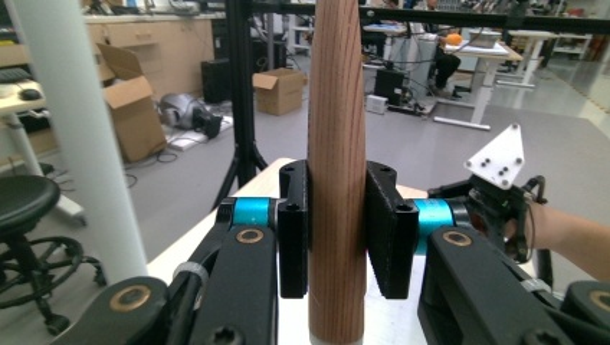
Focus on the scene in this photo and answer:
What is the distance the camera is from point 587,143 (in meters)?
2.811

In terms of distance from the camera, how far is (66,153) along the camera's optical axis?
12.4 centimetres

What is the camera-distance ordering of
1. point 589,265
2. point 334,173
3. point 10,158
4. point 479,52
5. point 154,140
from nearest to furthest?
point 334,173
point 589,265
point 10,158
point 154,140
point 479,52

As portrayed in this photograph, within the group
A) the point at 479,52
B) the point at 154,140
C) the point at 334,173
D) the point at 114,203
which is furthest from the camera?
the point at 479,52

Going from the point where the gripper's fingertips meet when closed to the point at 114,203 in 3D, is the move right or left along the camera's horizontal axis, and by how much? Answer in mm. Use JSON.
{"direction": "left", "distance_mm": 94}

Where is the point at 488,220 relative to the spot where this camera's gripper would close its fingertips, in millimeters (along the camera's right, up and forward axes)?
(211, -51, 261)

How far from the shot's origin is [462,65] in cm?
408.2

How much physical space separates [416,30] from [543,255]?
3.173 metres

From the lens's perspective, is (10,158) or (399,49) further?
(399,49)

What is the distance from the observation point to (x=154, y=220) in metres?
1.586

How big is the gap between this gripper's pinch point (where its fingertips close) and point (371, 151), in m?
2.401

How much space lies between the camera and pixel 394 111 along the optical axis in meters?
3.336

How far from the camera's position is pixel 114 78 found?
7.284ft

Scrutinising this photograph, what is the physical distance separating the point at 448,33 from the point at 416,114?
0.823 metres

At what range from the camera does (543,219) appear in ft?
1.262

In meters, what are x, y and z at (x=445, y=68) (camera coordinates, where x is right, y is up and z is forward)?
(1.587, 1.186, 3.526)

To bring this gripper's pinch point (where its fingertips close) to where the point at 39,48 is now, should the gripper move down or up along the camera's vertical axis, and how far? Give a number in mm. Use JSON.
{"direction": "up", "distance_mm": 50}

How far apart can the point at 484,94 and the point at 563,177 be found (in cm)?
104.3

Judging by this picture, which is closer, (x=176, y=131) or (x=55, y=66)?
(x=55, y=66)

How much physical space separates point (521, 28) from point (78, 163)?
1.219 meters

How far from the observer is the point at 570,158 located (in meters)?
2.487

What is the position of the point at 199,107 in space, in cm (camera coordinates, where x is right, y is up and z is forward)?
(-85.9, 53.2, 252.7)

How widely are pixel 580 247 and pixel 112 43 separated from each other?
9.474ft

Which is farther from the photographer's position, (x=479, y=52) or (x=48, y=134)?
(x=479, y=52)

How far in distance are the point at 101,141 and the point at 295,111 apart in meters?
3.132

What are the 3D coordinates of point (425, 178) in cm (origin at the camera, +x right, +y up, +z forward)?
(81.0, -4.2, 210.8)

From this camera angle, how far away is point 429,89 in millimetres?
3549
